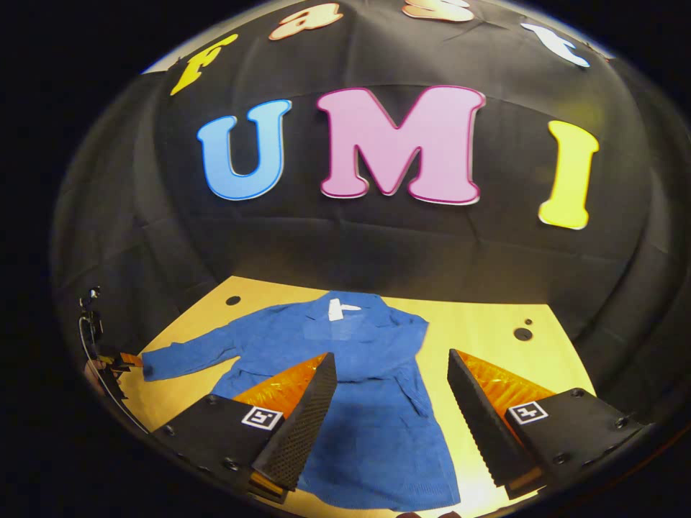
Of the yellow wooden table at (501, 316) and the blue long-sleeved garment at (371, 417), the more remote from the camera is the yellow wooden table.
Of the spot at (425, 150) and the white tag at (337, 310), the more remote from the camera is the white tag at (337, 310).
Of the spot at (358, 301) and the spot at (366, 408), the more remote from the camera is the spot at (358, 301).
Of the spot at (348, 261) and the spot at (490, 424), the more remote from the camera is the spot at (348, 261).
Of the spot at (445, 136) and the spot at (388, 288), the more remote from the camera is the spot at (388, 288).
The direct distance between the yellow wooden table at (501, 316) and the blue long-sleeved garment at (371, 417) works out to 0.458 meters.
